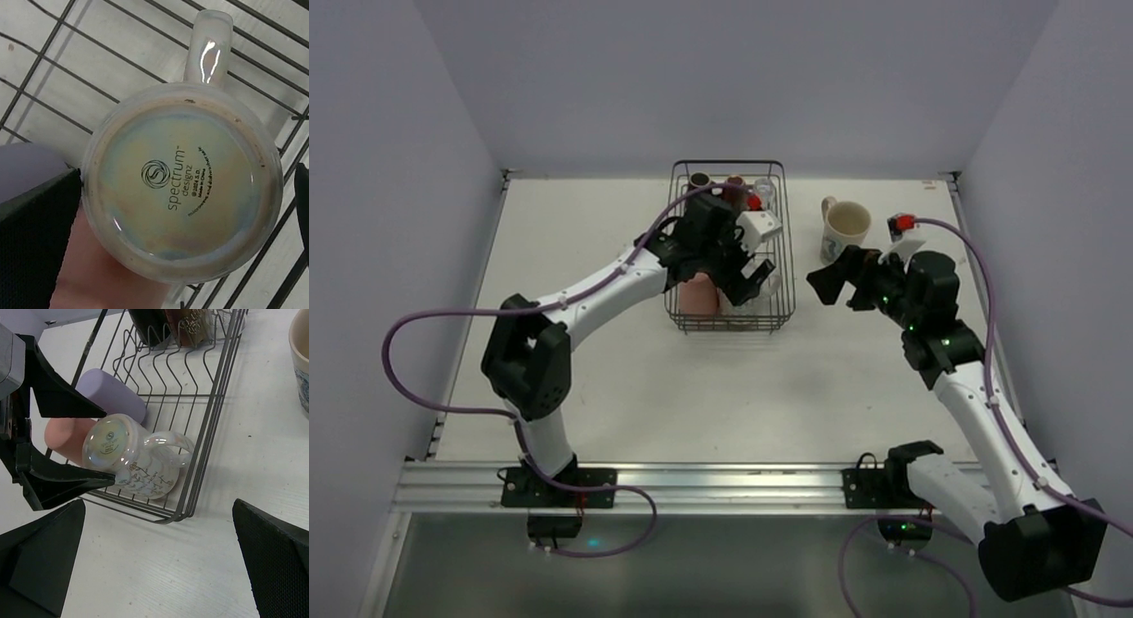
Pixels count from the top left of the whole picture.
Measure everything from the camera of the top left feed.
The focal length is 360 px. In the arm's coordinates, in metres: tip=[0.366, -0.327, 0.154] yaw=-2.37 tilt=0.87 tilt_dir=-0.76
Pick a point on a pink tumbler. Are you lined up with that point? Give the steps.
Pink tumbler: at (104, 294)
Where the gripper would land if lowered vertically: (186, 189)
Gap right in the image ~ -0.033 m
Gap up in the image ~ -0.041 m
Image right, in the arm's axes = (cos(yaw), sin(yaw)) = (cos(-2.37), sin(-2.37)) = (-0.717, -0.697)
Image up, in the arm's axes = (-sin(yaw), cos(yaw)) = (0.697, -0.717)
Move = gap right * image right + gap up * image up = -0.033 * (-0.717, -0.697) + (-0.041) * (0.697, -0.717) = (-0.005, 0.052) m
Target = tip + move = (0.366, -0.327) + (-0.005, 0.052) = (0.361, -0.275) m
Distance to move = sqrt((-0.005)**2 + 0.052**2) = 0.052 m
Lined up (within 0.02 m)? 0.052 >= 0.02, so no
